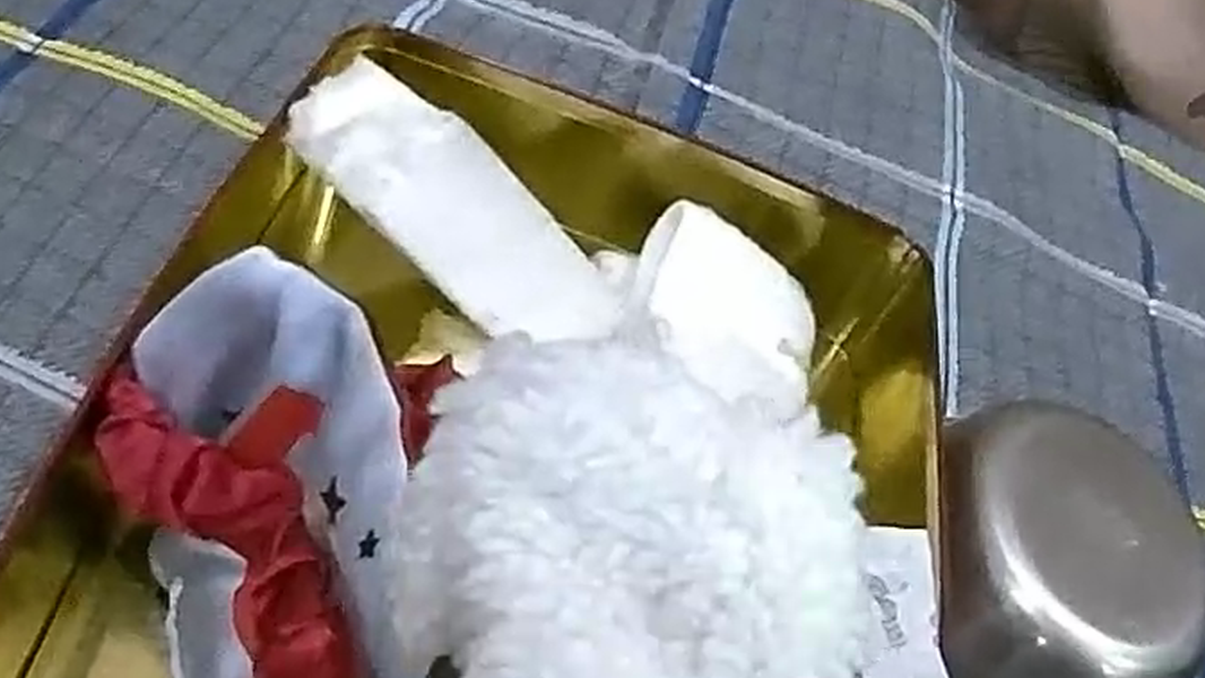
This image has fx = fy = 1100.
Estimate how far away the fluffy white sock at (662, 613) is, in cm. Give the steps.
True size ≈ 4.3 cm
Endpoints: (451, 666), (863, 563)
Size in pixels = √((863 − 451)² + (666 − 563)²) = 425 px
Depth = focal length × true size / size in pixels = 1100 × 4.3 / 425 = 11.1 cm
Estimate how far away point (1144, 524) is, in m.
0.278
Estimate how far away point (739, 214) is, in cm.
30.2
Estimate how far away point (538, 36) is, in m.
0.379
